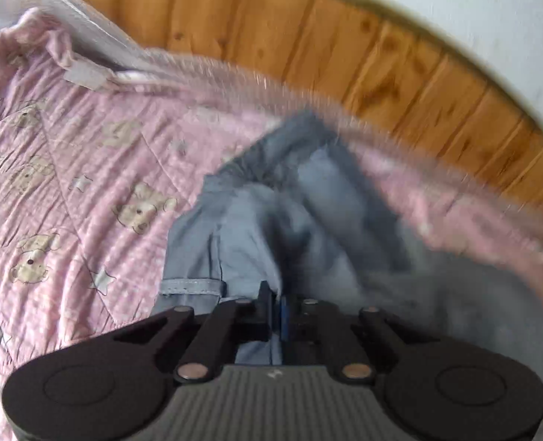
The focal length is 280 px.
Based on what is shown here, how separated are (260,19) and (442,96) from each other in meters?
0.28

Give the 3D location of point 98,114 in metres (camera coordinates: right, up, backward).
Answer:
(-0.240, 0.146, -0.305)

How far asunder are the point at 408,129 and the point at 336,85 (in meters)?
0.14

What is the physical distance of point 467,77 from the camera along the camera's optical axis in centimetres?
28.1

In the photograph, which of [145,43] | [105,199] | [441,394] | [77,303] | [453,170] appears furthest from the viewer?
[453,170]

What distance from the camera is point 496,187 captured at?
400 mm

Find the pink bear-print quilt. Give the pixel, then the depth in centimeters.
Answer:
(87,166), 26.1 centimeters

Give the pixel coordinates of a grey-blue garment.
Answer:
[258, 217]

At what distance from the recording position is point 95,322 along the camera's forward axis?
0.18 meters

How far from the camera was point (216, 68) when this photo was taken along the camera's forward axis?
323 mm

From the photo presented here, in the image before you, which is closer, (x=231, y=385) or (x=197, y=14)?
(x=231, y=385)

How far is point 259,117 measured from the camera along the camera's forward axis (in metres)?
0.38

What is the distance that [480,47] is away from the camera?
24.3 centimetres

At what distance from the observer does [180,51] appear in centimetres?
34.5

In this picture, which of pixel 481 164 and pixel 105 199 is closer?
pixel 105 199

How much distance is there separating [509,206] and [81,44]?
823mm

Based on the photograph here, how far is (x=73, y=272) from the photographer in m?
0.20

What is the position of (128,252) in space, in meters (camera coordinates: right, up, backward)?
(-0.131, -0.029, -0.226)

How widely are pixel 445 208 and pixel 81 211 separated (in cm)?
52.2
